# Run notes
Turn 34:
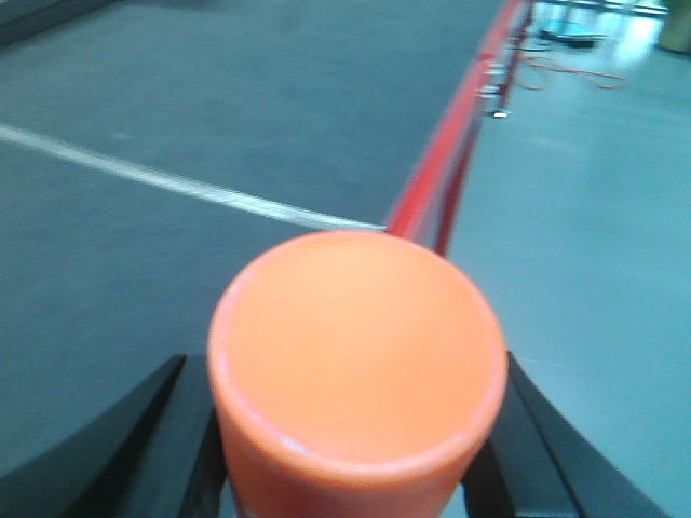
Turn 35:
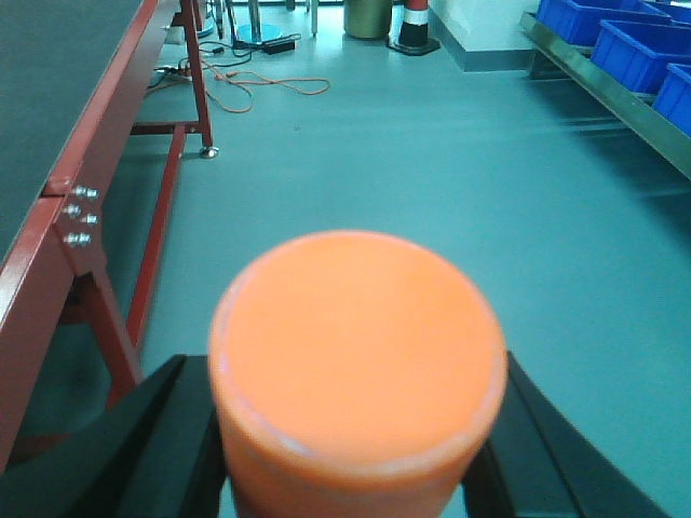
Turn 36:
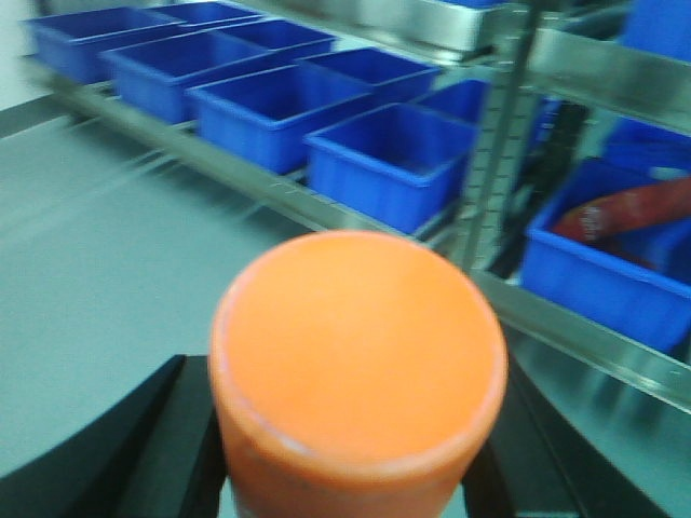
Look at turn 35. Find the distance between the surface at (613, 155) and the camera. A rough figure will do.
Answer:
222 cm
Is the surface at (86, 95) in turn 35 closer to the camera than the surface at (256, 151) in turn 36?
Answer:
Yep
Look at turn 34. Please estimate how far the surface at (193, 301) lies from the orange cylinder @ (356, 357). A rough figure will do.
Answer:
51 cm
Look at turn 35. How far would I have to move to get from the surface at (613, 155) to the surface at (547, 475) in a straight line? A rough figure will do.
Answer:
244 cm
